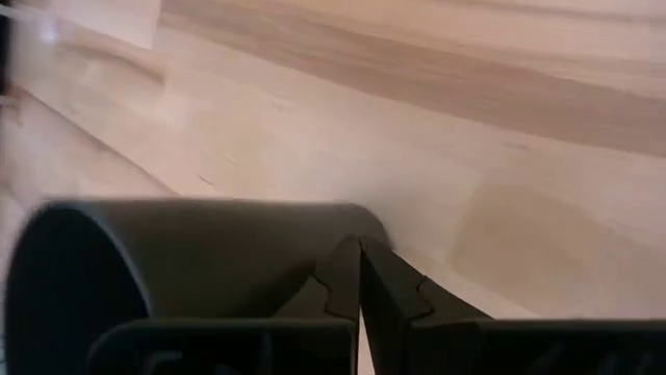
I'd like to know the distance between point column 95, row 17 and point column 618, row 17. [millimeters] roughly 396 millimeters
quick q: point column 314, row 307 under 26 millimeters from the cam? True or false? false
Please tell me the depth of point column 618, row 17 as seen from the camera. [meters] roughly 0.127 meters
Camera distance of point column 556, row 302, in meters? roughly 0.139 meters
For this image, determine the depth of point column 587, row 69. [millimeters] roughly 132 millimeters
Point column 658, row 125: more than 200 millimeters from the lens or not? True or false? false
